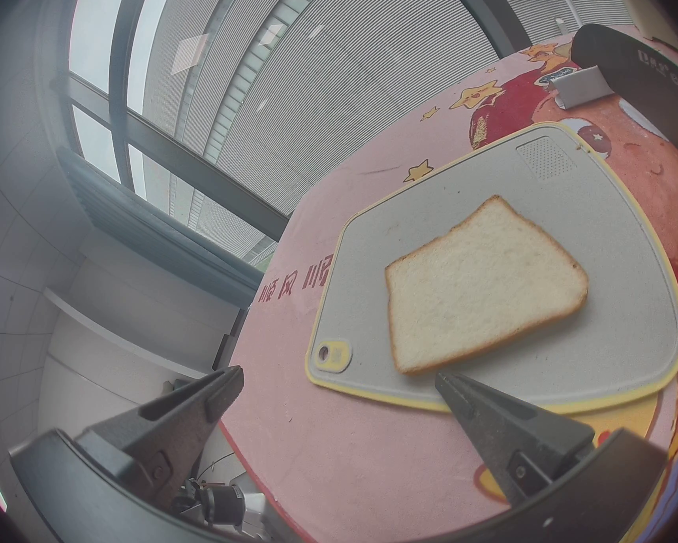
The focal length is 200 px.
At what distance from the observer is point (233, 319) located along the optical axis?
2.980m

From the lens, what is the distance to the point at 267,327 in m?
0.306

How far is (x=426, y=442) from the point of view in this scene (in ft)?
0.272

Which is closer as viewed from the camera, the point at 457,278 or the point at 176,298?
the point at 457,278

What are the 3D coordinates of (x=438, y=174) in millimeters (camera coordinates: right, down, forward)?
(98, -96, 180)

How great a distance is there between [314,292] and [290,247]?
19.0 centimetres

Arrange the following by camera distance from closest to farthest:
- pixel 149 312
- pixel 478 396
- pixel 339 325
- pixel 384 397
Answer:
pixel 478 396
pixel 384 397
pixel 339 325
pixel 149 312

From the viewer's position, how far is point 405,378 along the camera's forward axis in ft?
0.360

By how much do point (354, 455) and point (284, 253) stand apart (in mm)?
380

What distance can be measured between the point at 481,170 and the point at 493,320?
0.129 metres

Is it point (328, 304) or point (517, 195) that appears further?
point (328, 304)

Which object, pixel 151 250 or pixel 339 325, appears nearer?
pixel 339 325

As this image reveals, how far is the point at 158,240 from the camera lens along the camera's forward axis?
4.562 ft

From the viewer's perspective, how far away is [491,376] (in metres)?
0.077

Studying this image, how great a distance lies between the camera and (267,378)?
0.230 meters

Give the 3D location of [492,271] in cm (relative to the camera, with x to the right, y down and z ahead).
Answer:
(8.0, 0.0, 9.2)

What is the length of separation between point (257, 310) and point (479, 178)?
396 mm

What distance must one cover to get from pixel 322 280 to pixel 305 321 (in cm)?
5.4

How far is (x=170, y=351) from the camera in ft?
7.848

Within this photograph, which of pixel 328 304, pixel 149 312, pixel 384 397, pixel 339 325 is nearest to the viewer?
pixel 384 397

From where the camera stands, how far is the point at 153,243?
149.7cm

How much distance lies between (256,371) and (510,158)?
366mm

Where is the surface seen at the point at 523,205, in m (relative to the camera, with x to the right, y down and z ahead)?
(0.117, -0.042, 0.100)
